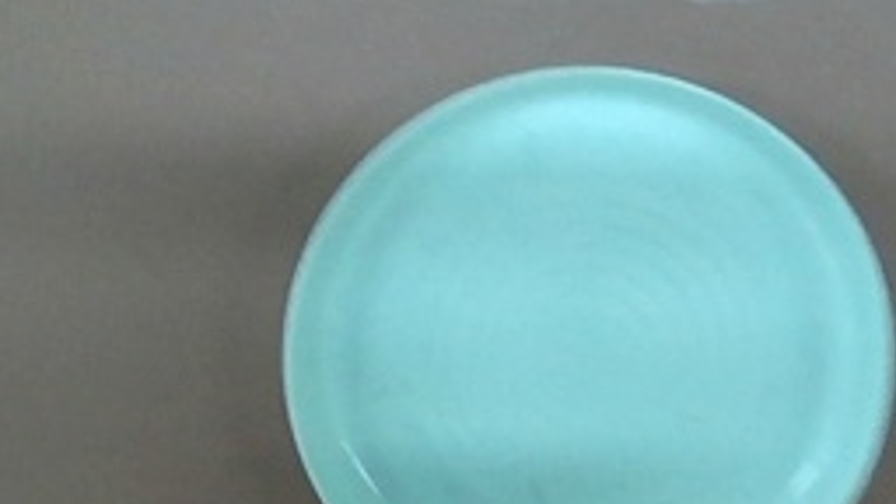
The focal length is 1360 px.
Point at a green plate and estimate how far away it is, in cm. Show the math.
Location: (589, 334)
Endpoints: (285, 358), (894, 358)
Size in the image = 894 − 285 = 609 px
Actual size ≈ 19.0 cm
Distance from the camera = focal length × actual size / size in the image = 1360 × 19.0 / 609 = 42.4 cm
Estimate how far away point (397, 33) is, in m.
0.403
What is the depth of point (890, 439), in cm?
44.2
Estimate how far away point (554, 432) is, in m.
0.440
